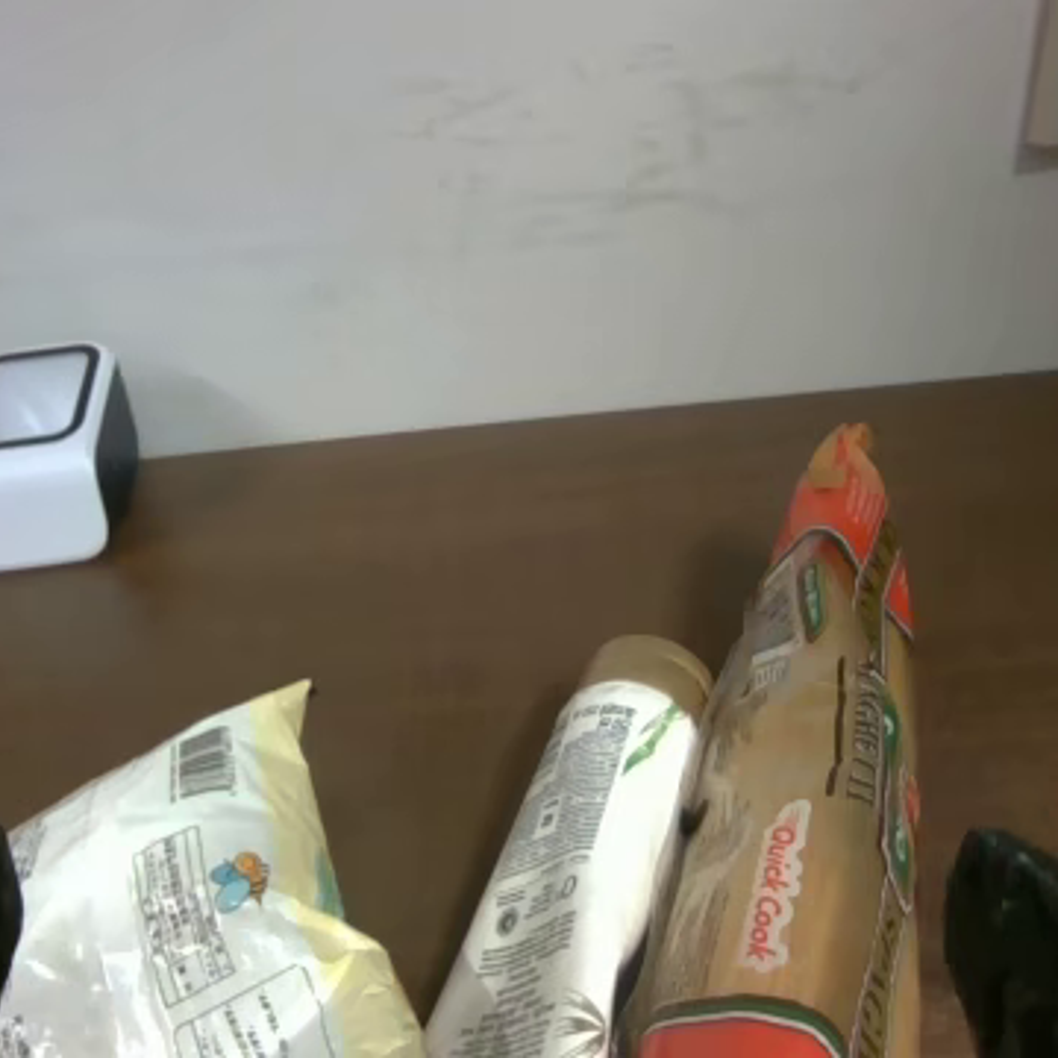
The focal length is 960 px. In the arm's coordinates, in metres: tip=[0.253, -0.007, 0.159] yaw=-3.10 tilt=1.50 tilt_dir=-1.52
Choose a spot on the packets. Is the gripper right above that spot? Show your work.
Packets: pixel (809, 794)
Going straight down, the gripper lands: below the image
Error right in the image ~ 0.073 m
Error up in the image ~ 0.113 m
Image right, in the arm's axes = (cos(yaw), sin(yaw)) = (cos(-3.10), sin(-3.10)) = (-0.999, -0.042)
Image up, in the arm's axes = (-sin(yaw), cos(yaw)) = (0.042, -0.999)
Move = error right * image right + error up * image up = 0.073 * (-0.999, -0.042) + 0.113 * (0.042, -0.999) = (-0.068, -0.116) m
Target = tip + move = (0.253, -0.007) + (-0.068, -0.116) = (0.185, -0.123) m
Length of the move = sqrt((-0.068)**2 + (-0.116)**2) = 0.134 m
Lined up (within 0.02 m)? 0.134 >= 0.02, so no
